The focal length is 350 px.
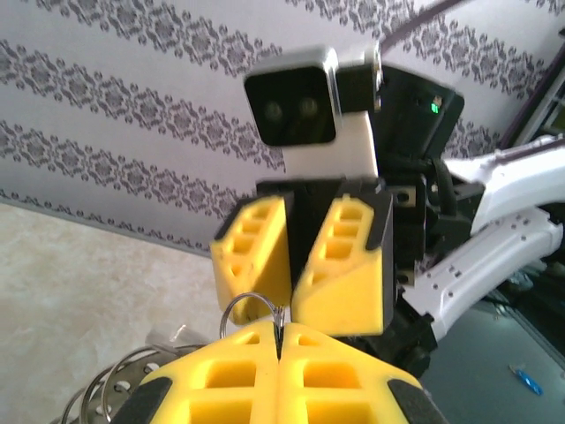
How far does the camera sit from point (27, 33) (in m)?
0.546

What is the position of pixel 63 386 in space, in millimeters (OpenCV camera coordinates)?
(-216, 174, 348)

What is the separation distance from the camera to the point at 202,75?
23.05 inches

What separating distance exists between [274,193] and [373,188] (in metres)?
0.052

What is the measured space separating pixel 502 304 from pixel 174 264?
823mm

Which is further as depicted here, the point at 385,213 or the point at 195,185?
the point at 195,185

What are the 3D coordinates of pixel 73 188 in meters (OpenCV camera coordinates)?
(-0.387, -0.050, 0.658)

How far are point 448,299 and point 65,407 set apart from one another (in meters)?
0.414

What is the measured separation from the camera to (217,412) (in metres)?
0.060

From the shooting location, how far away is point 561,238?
0.397 meters

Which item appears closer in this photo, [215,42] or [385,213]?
[385,213]

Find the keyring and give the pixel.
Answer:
[249,303]

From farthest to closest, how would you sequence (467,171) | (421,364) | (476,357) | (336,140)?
(476,357)
(421,364)
(467,171)
(336,140)

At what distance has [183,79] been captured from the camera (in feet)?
1.923

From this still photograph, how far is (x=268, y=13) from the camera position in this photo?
0.551m

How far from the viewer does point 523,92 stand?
0.624m

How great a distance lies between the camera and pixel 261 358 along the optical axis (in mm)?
72

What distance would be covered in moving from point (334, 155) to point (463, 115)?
576 mm
